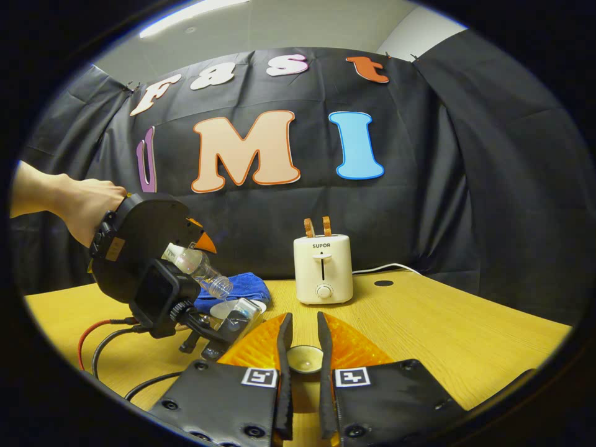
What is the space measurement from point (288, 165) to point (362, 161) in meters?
0.25

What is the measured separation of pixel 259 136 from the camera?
61.6 cm

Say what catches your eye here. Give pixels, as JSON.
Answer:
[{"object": "small round lid", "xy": [304, 358]}]

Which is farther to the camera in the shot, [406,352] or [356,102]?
[356,102]

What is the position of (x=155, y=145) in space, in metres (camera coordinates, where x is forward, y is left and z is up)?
(0.618, 0.612, 0.379)

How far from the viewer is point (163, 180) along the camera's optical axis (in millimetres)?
620

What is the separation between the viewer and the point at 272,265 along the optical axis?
65.8 cm

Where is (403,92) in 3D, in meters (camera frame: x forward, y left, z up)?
(0.596, -0.453, 0.670)

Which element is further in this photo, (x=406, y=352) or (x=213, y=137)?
(x=213, y=137)

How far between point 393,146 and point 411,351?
69.3cm

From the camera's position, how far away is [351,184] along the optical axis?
61.9 cm

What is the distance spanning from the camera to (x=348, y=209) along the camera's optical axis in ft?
2.04

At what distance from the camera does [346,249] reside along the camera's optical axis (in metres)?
0.40

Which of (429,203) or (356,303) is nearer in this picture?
(356,303)

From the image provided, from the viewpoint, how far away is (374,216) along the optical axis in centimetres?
60.9

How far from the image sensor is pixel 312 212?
0.63 metres

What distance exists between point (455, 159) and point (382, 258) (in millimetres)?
517

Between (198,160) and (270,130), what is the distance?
0.28 m
